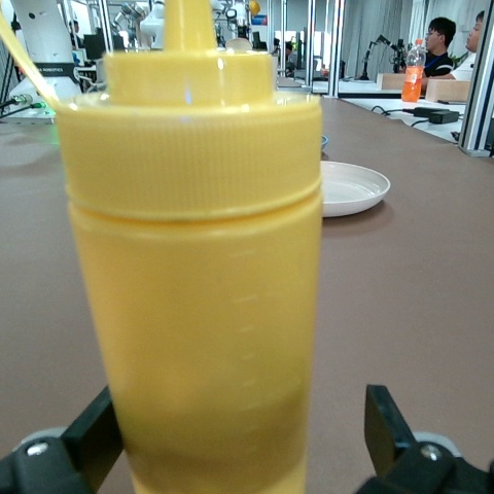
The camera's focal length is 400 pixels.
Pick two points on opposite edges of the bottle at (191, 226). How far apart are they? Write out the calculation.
Actual size: about 6.1 cm
Endpoints: (80, 265), (321, 182)
Size in pixels = sqrt((321 - 80)^2 + (265 - 182)^2) = 255 px
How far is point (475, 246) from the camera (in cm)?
40.1
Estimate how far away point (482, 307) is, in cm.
30.3
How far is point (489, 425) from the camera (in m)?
0.20
